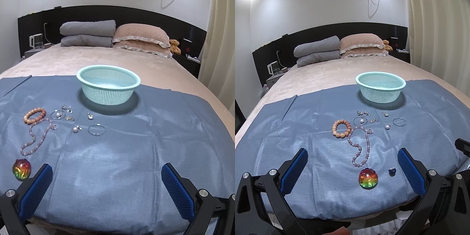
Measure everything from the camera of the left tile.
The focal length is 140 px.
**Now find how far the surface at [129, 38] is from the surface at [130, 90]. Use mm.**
They're about 1261 mm apart.

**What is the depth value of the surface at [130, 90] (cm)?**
39.2 cm, roughly.

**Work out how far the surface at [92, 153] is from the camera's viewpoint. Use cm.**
It's roughly 27.7 cm from the lens.

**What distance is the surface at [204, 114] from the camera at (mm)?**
The depth is 473 mm.

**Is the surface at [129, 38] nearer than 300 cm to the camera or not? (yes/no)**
Yes.

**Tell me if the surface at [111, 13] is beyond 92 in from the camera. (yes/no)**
No.

